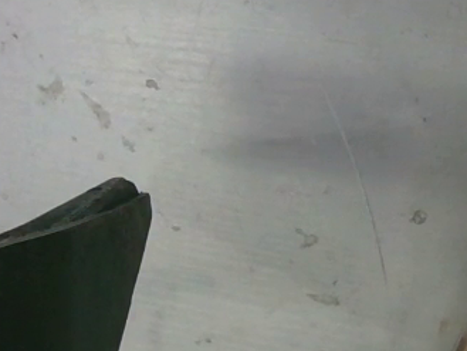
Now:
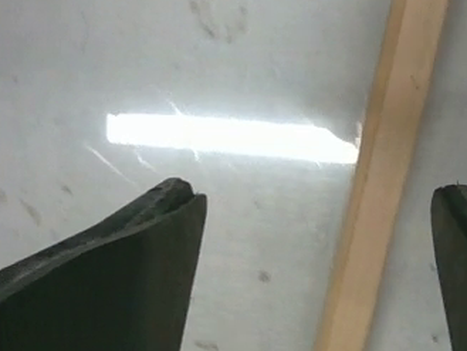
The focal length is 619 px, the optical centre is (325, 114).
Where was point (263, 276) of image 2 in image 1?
[416, 216]
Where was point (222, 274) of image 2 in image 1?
[359, 211]
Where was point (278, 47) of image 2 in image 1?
out of view
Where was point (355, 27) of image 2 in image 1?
out of view
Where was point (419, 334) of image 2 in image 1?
out of view
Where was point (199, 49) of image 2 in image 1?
out of view
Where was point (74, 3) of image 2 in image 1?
out of view
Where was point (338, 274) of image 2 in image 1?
out of view
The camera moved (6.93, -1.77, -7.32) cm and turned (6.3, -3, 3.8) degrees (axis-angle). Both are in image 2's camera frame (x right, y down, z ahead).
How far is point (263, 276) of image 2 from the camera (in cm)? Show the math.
Match in image 1: (416, 216)
Lens distortion: small
With the camera's turn undone = (416, 216) rotated by (-6.3, 3, -3.8) degrees = (461, 281)
Parallax in x = 461 − 263 = 198 px
Pixels from centre = 461 − 325 = 136 px
Depth = (focal length × move right − pixels from centre × move ahead) ÷ parallax = (619 × 6.93 − 136 × (-7.32)) ÷ 198 = (4289.67 − (-995.52)) ÷ 198 = 5285.19 ÷ 198 = 26.7 cm
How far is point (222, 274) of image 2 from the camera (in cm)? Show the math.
Match in image 1: (359, 211)
Lens distortion: small
With the camera's turn undone = (359, 211) rotated by (-6.3, 3, -3.8) degrees = (402, 279)
Parallax in x = 402 − 222 = 180 px
Pixels from centre = 402 − 325 = 77 px
Depth = (focal length × move right − pixels from centre × move ahead) ÷ parallax = (619 × 6.93 − 77 × (-7.32)) ÷ 180 = (4289.67 − (-563.64)) ÷ 180 = 4853.31 ÷ 180 = 27.0 cm
